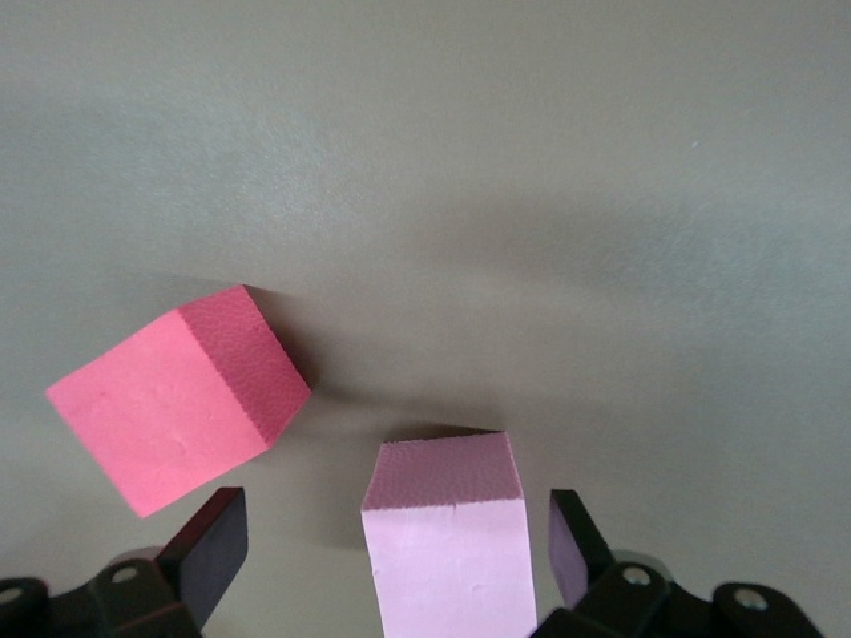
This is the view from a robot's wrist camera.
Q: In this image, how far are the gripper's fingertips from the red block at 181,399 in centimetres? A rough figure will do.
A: 9
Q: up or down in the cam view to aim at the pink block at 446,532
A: down
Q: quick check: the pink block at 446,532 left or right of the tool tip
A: right
